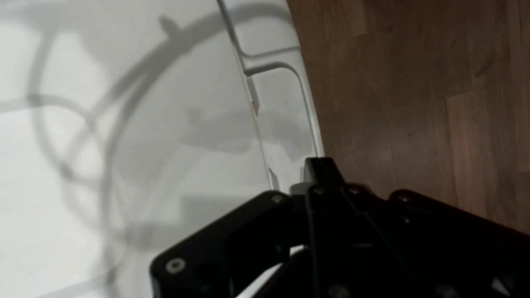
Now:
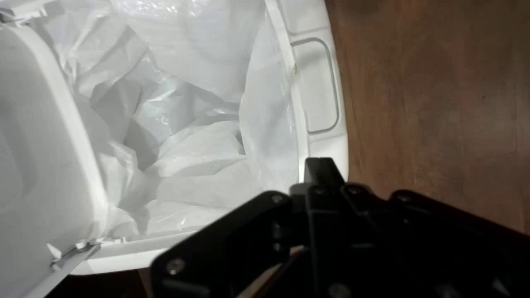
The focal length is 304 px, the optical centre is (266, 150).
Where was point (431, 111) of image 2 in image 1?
[365, 149]
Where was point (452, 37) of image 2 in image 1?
[379, 78]
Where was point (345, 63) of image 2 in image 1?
hidden
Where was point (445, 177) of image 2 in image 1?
hidden
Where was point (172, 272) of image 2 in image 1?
on the gripper
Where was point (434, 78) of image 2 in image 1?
[366, 117]
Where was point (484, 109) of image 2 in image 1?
[411, 146]
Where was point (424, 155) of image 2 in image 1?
hidden
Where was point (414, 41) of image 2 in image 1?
[345, 81]
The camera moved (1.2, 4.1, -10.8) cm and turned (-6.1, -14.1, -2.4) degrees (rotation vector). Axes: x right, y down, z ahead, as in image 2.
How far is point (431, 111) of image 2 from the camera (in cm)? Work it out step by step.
In image 1: (365, 149)
Lens distortion: small
Corrected for the turn = (365, 149) rotated by (6.1, 14.1, 2.4) degrees = (459, 121)
Disparity in x = 459 - 431 = 28 px
Pixels from centre = 459 - 266 = 193 px
Depth = (focal length * move right - pixels from centre * move ahead) / disparity = (304 * 1.2 - 193 * (-10.8)) / 28 = (364.8 - (-2084.4)) / 28 = 2449.2 / 28 = 87.5 cm
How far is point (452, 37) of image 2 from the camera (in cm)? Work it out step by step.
In image 1: (379, 78)
Lens distortion: small
Corrected for the turn = (379, 78) rotated by (6.1, 14.1, 2.4) degrees = (485, 37)
Disparity in x = 485 - 452 = 33 px
Pixels from centre = 485 - 266 = 219 px
Depth = (focal length * move right - pixels from centre * move ahead) / disparity = (304 * 1.2 - 219 * (-10.8)) / 33 = (364.8 - (-2365.2)) / 33 = 2730 / 33 = 82.7 cm
